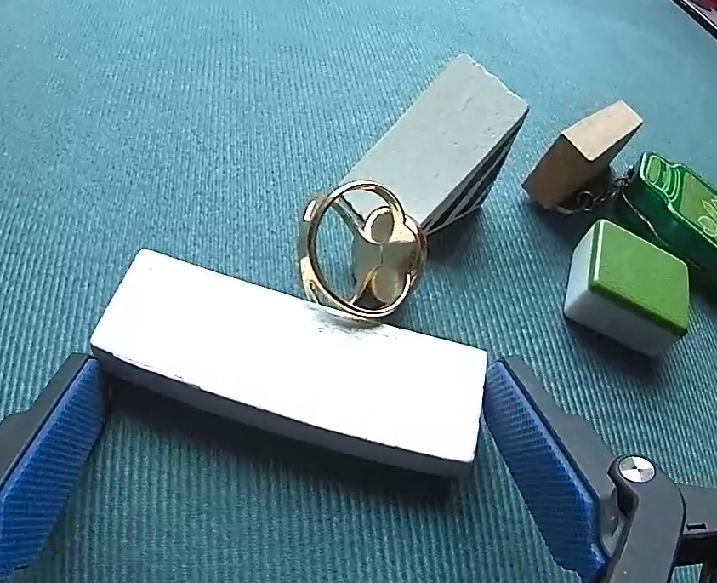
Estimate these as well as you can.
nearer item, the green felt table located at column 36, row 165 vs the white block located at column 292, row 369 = white block
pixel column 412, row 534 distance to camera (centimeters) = 11.4
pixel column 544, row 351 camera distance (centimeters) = 14.8
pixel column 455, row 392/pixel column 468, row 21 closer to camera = pixel column 455, row 392
